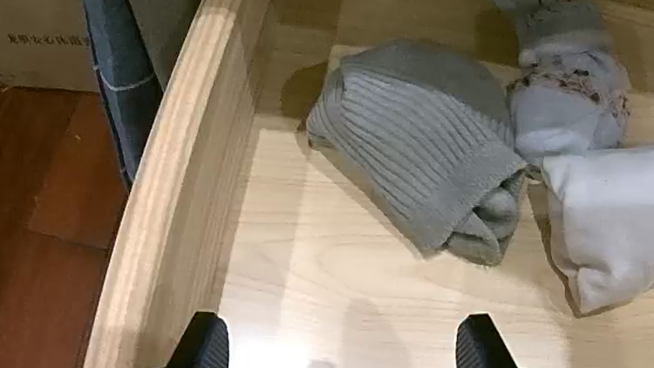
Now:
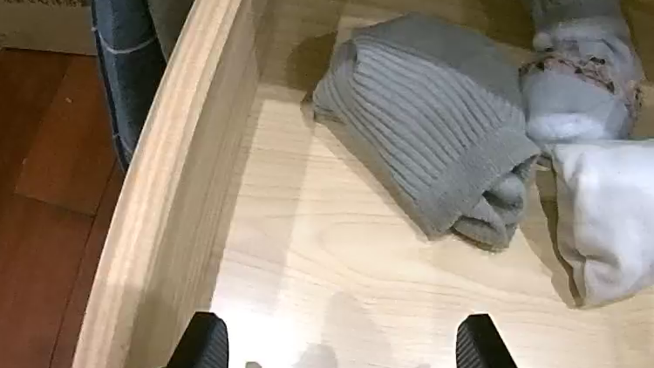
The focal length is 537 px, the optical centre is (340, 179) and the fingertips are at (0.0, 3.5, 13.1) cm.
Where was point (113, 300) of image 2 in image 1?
[117, 320]
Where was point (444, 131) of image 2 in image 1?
[432, 151]
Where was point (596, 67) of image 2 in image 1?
[579, 79]
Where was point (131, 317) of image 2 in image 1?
[134, 336]
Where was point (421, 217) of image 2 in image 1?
[414, 235]
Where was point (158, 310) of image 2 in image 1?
[162, 331]
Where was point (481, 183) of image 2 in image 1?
[471, 199]
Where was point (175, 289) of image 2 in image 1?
[179, 311]
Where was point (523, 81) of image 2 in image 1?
[510, 98]
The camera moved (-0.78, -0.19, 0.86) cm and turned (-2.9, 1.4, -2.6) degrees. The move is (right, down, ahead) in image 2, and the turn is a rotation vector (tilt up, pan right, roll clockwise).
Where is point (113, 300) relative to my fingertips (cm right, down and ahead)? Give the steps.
Same point in image 1: (117, 320)
Lens distortion: too large to triangulate
Depth by eye ~ 12.6 cm
Right of the camera ~ -5.8 cm
Down from the camera ~ 3.1 cm
From the fingertips = (right, down, depth) - fingertips = (-5.8, 3.1, 12.6) - (0.0, 3.5, 13.1) = (-5.8, -0.4, -0.5) cm
Between the fingers? no
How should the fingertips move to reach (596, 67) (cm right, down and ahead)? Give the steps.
Same point in image 1: (579, 79)
Lens distortion: too large to triangulate
Depth by eye ~ 21.4 cm
Right of the camera ~ 11.3 cm
Down from the camera ~ -4.9 cm
From the fingertips = (right, down, depth) - fingertips = (11.3, -4.9, 21.4) - (0.0, 3.5, 13.1) = (11.3, -8.4, 8.3) cm
Between the fingers? no
